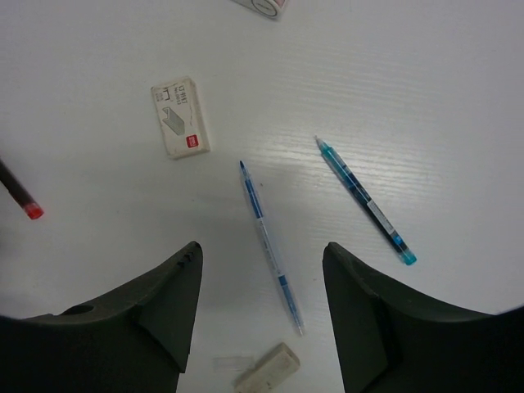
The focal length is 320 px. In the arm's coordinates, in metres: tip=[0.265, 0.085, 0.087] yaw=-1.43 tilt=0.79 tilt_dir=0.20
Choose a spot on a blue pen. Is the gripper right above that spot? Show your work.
Blue pen: pixel (333, 160)
Spot straight below the gripper: (271, 221)
Offset right in the image ≈ 0.048 m
Offset up in the image ≈ 0.047 m
Image right, in the arm's axes = (cos(yaw), sin(yaw)) = (cos(-1.43), sin(-1.43)) = (0.140, -0.990)
Image up, in the arm's axes = (-sin(yaw), cos(yaw)) = (0.990, 0.140)
Move = offset right · image right + offset up · image up = 0.048 · (0.140, -0.990) + 0.047 · (0.990, 0.140) = (0.053, -0.041) m
New position = tip + move = (0.265, 0.085) + (0.053, -0.041) = (0.318, 0.044) m
Length of the move = √(0.053² + (-0.041)²) = 0.067 m
Lined up (within 0.02 m)? 0.067 ≥ 0.02, so no
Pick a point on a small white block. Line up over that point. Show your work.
Small white block: pixel (281, 362)
Spot straight below the gripper: (271, 221)
Offset right in the image ≈ 0.008 m
Offset up in the image ≈ -0.113 m
Image right, in the arm's axes = (cos(yaw), sin(yaw)) = (cos(-1.43), sin(-1.43)) = (0.140, -0.990)
Image up, in the arm's axes = (-sin(yaw), cos(yaw)) = (0.990, 0.140)
Move = offset right · image right + offset up · image up = 0.008 · (0.140, -0.990) + (-0.113) · (0.990, 0.140) = (-0.111, -0.024) m
New position = tip + move = (0.265, 0.085) + (-0.111, -0.024) = (0.154, 0.061) m
Length of the move = √((-0.111)² + (-0.024)²) = 0.114 m
Lined up already (within 0.02 m)? 0.114 ≥ 0.02, so no
